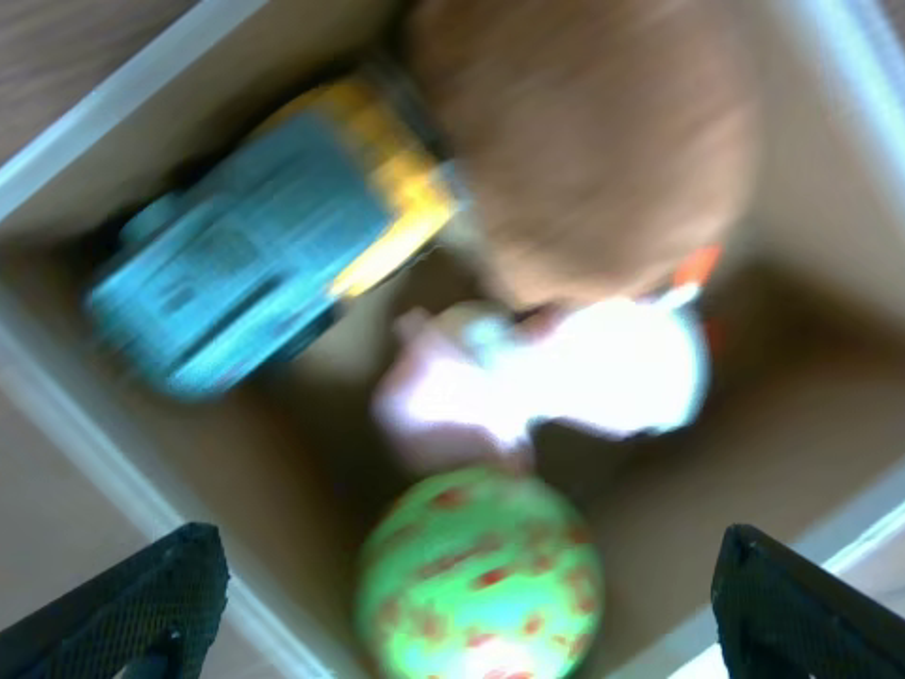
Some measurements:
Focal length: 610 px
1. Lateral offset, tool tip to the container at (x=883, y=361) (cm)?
14 cm right
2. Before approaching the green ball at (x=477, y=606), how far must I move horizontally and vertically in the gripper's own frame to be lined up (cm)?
1 cm right, then 5 cm down
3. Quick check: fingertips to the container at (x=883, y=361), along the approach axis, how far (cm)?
about 10 cm
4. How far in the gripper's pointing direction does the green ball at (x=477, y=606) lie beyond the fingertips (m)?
about 0.04 m
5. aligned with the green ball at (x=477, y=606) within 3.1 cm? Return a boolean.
false
